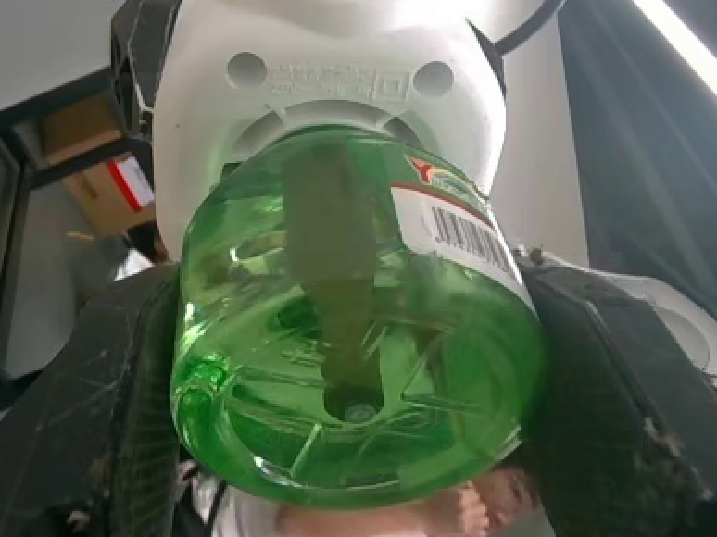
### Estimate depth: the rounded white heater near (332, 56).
10 cm

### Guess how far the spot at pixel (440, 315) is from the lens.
8 cm

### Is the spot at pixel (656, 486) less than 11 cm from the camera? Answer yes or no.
Yes

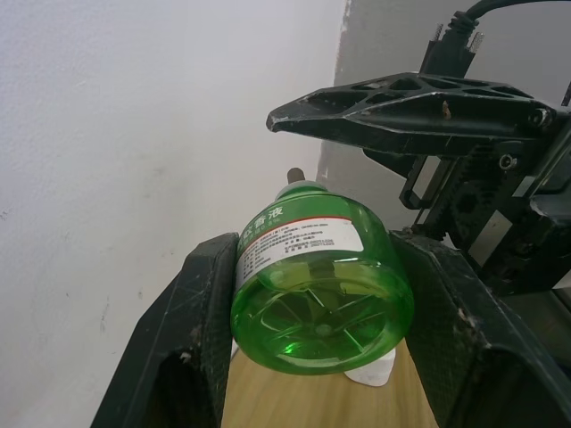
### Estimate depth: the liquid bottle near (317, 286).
7 cm

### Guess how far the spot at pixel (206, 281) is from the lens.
7 cm

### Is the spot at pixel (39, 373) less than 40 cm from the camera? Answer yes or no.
Yes

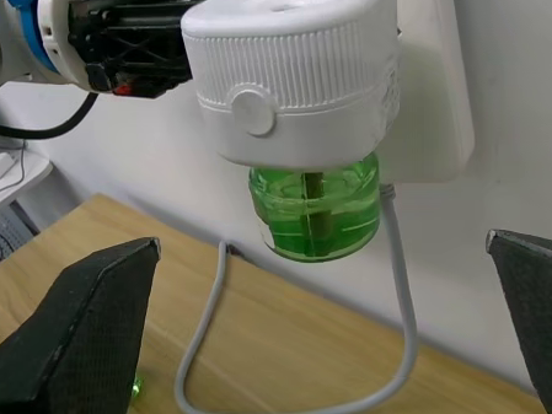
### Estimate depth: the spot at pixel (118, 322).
8 cm

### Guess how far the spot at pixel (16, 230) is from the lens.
94 cm

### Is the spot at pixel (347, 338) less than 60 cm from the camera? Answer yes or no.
Yes

